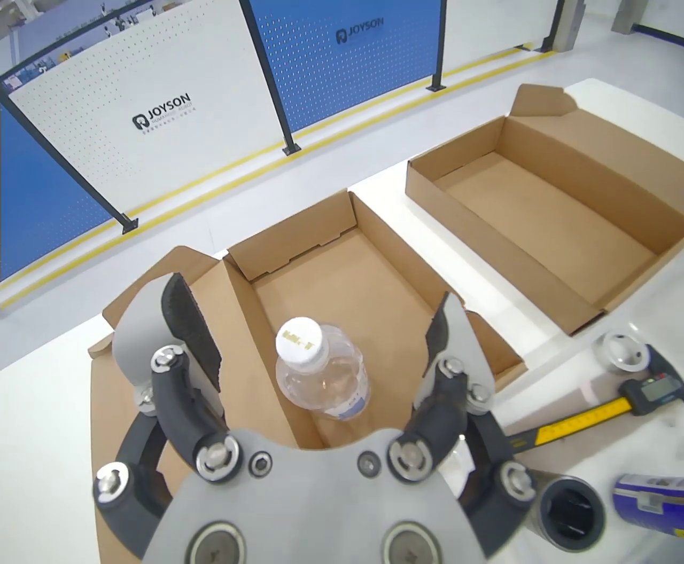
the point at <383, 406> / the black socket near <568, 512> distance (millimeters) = 170
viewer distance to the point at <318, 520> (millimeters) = 49
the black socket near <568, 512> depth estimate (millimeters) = 161
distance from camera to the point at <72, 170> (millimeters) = 1597
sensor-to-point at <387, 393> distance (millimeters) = 295
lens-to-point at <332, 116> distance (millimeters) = 2155
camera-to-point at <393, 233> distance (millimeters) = 334
